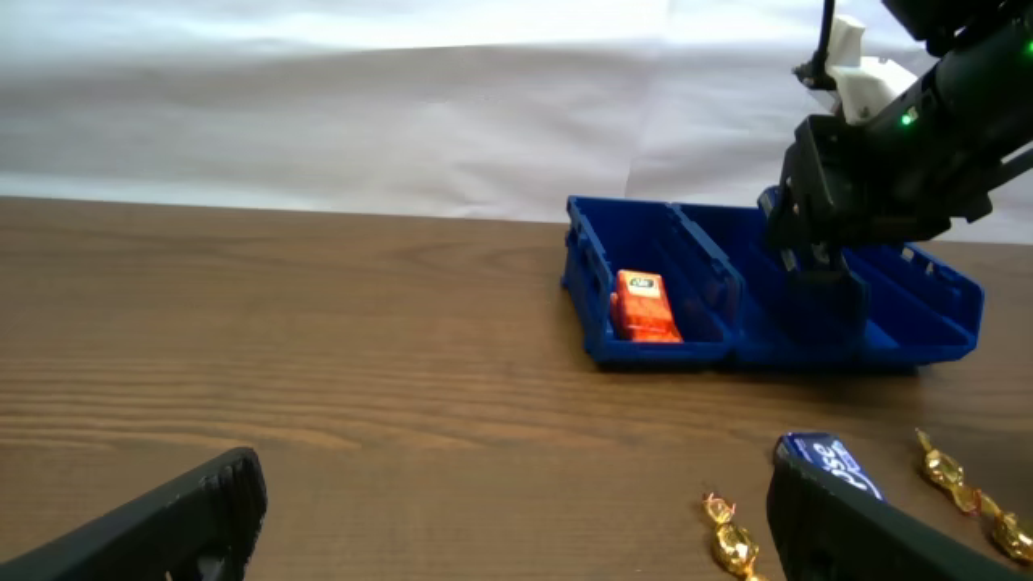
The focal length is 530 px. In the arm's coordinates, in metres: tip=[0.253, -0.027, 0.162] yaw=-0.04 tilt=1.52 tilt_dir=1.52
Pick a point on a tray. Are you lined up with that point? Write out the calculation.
Tray: pixel (648, 349)
Spot straight below the gripper: below the image
Error right in the image ~ 0.101 m
Error up in the image ~ 0.247 m
Image right, in the arm's axes = (cos(yaw), sin(yaw)) = (cos(-0.04), sin(-0.04)) = (0.999, -0.040)
Image up, in the arm's axes = (-sin(yaw), cos(yaw)) = (0.040, 0.999)
Move = error right * image right + error up * image up = 0.101 * (0.999, -0.040) + 0.247 * (0.040, 0.999) = (0.111, 0.243) m
New position = tip + move = (0.253, -0.027) + (0.111, 0.243) = (0.364, 0.216) m
Distance to move = sqrt(0.111**2 + 0.243**2) = 0.267 m
Lined up (within 0.02 m)? 0.267 >= 0.02, so no
